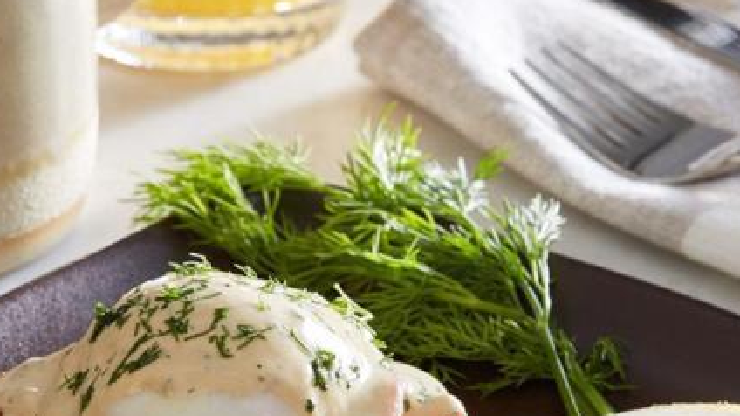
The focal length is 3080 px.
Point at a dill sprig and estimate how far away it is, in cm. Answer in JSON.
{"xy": [400, 254], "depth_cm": 64.8}
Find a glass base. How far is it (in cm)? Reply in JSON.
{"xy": [217, 39], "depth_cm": 75.2}
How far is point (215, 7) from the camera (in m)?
0.742
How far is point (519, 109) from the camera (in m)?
0.723
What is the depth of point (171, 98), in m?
0.752
